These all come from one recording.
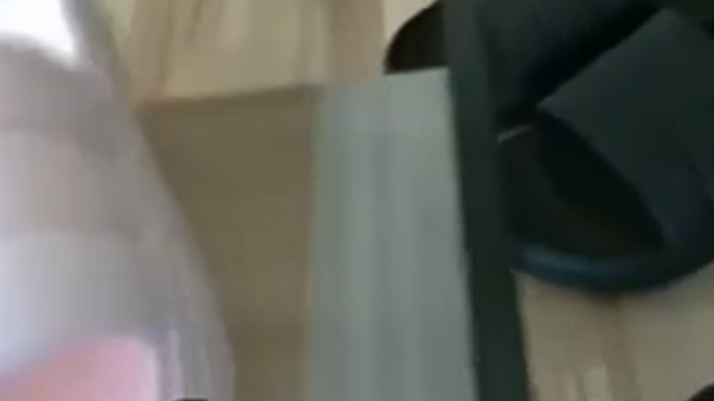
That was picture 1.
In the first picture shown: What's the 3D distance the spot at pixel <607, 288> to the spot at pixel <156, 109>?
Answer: roughly 21.2 cm
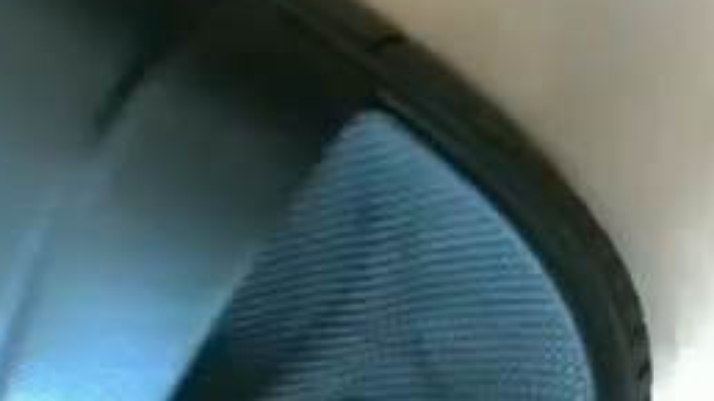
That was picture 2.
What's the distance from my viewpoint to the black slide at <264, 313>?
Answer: roughly 14.1 cm
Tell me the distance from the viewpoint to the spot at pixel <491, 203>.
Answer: roughly 12.4 cm
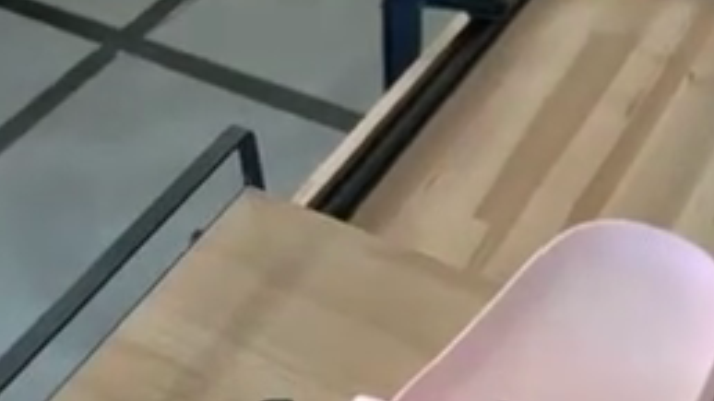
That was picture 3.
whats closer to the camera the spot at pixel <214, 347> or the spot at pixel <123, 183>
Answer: the spot at pixel <214, 347>
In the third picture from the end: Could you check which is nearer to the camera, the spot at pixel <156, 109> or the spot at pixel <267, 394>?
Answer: the spot at pixel <267, 394>
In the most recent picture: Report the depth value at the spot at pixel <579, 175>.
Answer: roughly 62.2 cm
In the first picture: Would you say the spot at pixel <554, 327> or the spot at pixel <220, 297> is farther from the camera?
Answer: the spot at pixel <554, 327>
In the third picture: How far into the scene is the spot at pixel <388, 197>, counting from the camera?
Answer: roughly 61.9 cm
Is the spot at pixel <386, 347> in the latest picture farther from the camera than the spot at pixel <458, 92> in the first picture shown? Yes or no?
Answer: yes
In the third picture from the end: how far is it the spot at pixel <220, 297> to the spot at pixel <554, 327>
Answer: roughly 19.9 cm
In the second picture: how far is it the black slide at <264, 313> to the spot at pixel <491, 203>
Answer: roughly 4.1 cm
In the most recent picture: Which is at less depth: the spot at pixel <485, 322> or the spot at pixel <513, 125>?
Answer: the spot at pixel <485, 322>
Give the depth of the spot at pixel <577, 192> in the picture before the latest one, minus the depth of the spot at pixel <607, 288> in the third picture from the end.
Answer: -25.9 cm
